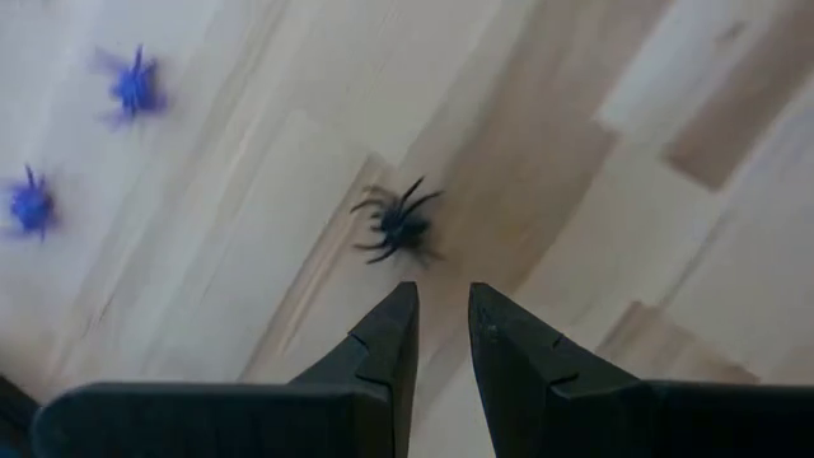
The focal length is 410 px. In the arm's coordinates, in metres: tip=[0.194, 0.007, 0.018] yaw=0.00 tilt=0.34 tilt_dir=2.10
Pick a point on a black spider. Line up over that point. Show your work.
Black spider: at (397, 227)
Where the gripper would land: (456, 283)
Error right in the image ≈ -0.020 m
Error up in the image ≈ 0.019 m
Image right, in the arm's axes = (cos(yaw), sin(yaw)) = (cos(0.00), sin(0.00)) = (1.000, 0.000)
Image up, in the arm's axes = (-sin(yaw), cos(yaw)) = (0.000, 1.000)
Move = error right · image right + error up · image up = -0.020 · (1.000, 0.000) + 0.019 · (0.000, 1.000) = (-0.020, 0.019) m
Goal = tip + move = (0.194, 0.007) + (-0.020, 0.019) = (0.174, 0.026) m
Length of the move = √((-0.020)² + 0.019²) = 0.028 m
Lined up before the move (within 0.02 m)? 0.028 ≥ 0.02, so no
